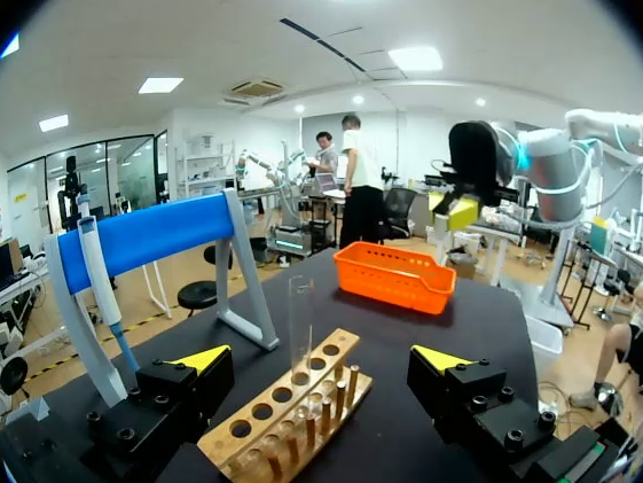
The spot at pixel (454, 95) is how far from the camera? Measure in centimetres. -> 314
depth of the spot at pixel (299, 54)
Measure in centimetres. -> 243
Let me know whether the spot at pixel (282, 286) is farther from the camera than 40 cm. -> Yes
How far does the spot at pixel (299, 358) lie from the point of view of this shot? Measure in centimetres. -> 22
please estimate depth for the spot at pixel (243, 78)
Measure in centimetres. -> 306
